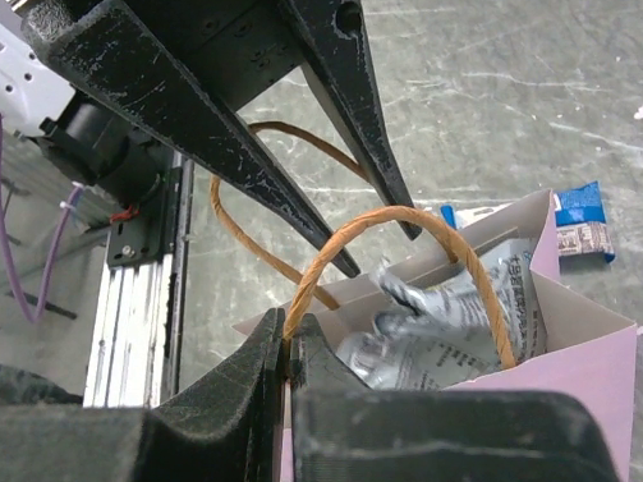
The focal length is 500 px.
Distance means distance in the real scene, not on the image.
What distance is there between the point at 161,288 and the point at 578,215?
38.6 cm

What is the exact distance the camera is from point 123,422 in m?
0.04

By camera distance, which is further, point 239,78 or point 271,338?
point 239,78

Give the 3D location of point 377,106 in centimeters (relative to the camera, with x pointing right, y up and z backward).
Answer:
(1.6, 3.9, -15.0)

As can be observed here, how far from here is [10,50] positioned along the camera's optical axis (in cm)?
40.6

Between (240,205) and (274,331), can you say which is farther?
(240,205)

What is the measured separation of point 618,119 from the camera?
16.79 inches

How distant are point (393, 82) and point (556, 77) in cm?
15.5

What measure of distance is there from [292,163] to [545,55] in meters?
0.26

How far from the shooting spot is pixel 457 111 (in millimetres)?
486

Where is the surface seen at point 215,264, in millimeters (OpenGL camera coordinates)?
(-107, -23, -505)

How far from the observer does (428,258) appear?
207mm

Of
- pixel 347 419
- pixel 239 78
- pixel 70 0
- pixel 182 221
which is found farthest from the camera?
pixel 182 221

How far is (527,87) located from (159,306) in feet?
1.35

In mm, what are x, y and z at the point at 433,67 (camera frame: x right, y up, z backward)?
(114, 177, -520)

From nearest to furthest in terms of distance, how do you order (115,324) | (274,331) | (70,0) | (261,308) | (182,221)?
(70,0), (274,331), (261,308), (115,324), (182,221)

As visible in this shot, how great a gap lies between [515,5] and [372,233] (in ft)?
0.93

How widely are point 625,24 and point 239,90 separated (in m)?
0.45

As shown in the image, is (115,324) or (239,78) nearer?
(239,78)

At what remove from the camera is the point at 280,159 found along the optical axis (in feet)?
1.76

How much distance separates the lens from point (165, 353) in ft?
1.57

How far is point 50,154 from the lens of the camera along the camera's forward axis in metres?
0.46

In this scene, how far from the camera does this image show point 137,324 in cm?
50.3
